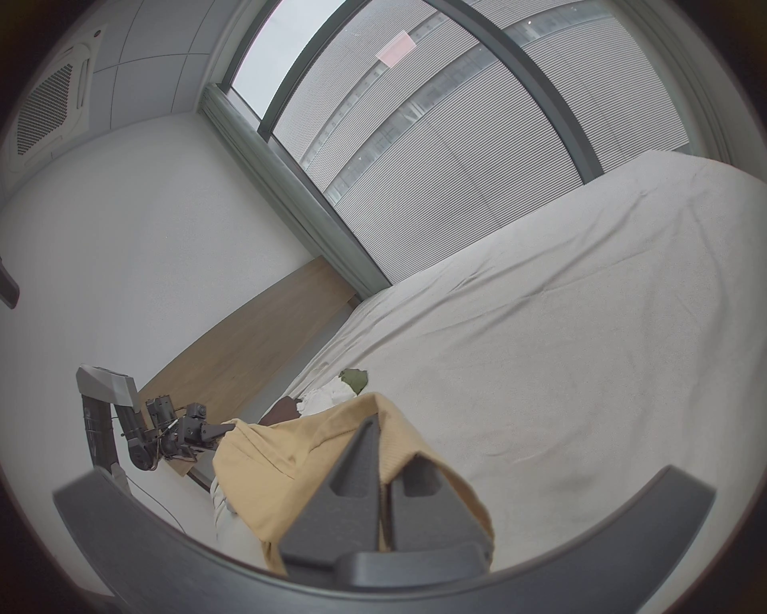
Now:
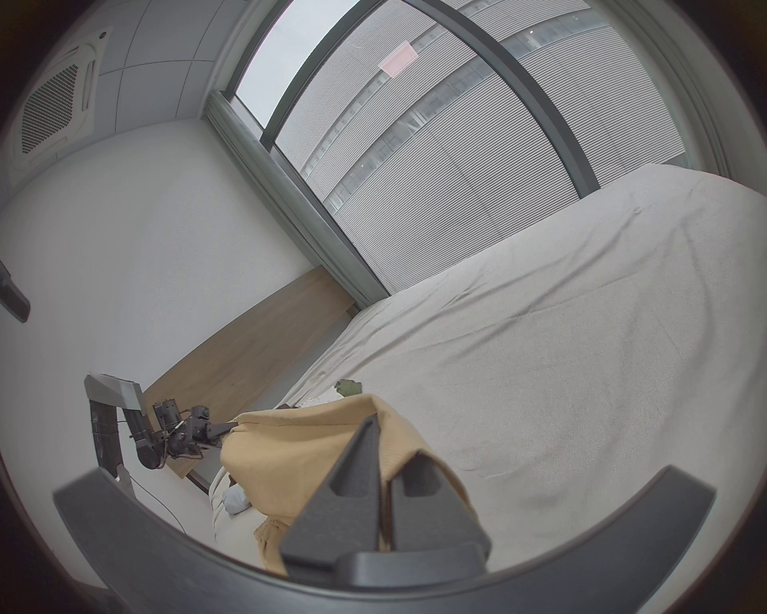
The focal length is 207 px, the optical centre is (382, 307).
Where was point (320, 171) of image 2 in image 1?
[318, 163]
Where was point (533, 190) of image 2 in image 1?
[536, 176]
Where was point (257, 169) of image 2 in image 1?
[255, 160]
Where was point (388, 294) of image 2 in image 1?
[390, 284]
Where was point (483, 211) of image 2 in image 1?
[486, 197]
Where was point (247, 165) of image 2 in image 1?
[244, 156]
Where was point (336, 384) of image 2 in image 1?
[340, 373]
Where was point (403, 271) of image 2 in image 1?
[404, 261]
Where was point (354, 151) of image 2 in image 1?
[354, 139]
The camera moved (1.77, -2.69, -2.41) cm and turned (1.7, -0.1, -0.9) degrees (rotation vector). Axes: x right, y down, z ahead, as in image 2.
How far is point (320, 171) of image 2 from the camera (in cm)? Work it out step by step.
In image 1: (318, 163)
Lens distortion: too large to triangulate
Depth ~ 128.6 cm
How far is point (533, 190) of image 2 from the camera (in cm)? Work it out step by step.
In image 1: (536, 176)
Lens distortion: too large to triangulate
Depth ~ 81.4 cm
